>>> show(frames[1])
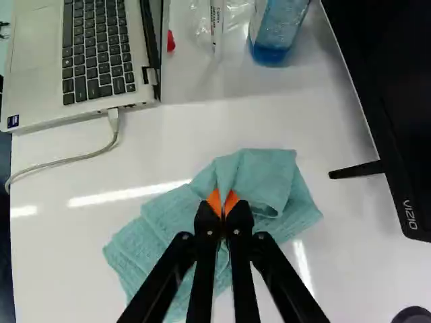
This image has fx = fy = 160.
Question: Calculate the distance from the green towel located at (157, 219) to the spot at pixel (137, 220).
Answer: 2.7 cm.

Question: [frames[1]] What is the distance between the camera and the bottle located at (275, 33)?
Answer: 21.3 cm.

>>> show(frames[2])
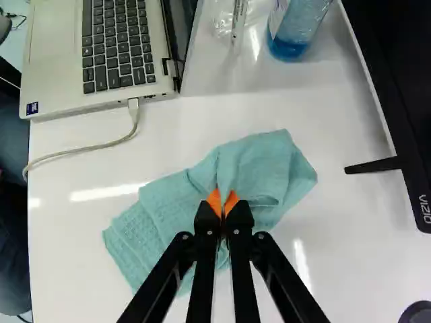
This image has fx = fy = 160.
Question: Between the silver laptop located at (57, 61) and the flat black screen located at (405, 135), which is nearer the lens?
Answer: The flat black screen.

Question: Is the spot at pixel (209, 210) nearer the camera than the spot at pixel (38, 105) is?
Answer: Yes.

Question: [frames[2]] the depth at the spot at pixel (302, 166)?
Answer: 20.9 cm.

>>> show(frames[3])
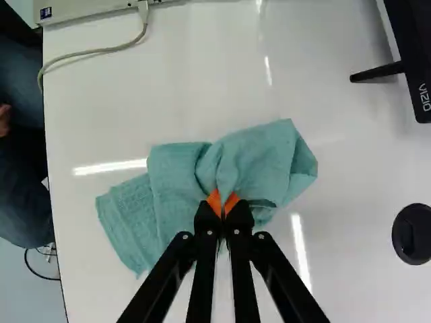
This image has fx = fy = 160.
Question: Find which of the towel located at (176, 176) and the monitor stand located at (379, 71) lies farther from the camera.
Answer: The monitor stand.

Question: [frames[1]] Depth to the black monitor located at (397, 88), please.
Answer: 16.4 cm.

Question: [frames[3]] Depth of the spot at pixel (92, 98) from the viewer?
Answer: 22.1 cm.

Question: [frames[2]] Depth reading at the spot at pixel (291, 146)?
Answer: 21.1 cm.

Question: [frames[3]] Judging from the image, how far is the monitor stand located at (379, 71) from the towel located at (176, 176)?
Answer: 31.1 cm.

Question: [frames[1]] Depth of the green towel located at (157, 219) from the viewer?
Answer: 18.9 cm.

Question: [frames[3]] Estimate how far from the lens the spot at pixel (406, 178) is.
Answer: 22.9 cm.

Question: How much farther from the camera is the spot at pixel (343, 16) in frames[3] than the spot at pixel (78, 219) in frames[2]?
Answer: 3.6 cm.

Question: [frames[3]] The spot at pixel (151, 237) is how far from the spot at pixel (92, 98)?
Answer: 20.6 cm.

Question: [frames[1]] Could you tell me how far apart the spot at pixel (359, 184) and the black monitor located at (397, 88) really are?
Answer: 12.8 cm.

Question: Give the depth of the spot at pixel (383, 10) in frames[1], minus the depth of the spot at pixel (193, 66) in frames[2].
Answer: -9.6 cm.

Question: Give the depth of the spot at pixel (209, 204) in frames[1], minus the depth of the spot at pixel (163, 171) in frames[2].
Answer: -8.4 cm.

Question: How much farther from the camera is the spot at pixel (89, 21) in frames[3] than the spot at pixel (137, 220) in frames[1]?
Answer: 3.5 cm.

